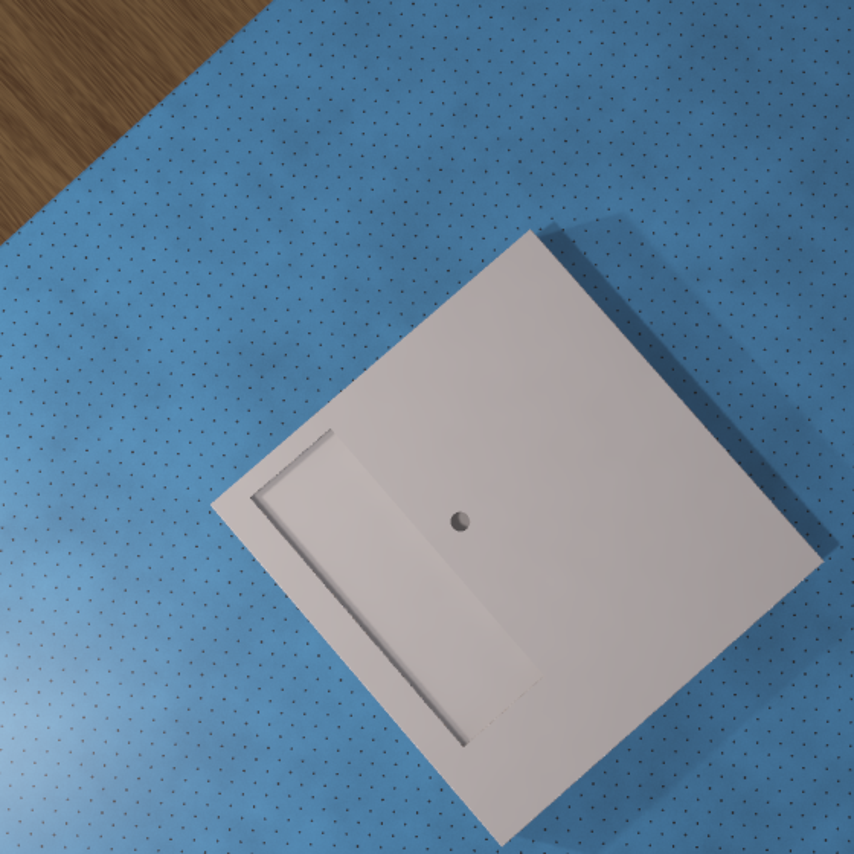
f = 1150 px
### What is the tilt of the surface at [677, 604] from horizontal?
0 degrees.

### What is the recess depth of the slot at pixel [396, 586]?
4 millimetres.

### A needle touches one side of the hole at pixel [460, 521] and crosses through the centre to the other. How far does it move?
10 millimetres.

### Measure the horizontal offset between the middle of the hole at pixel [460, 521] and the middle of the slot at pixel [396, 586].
45 millimetres.

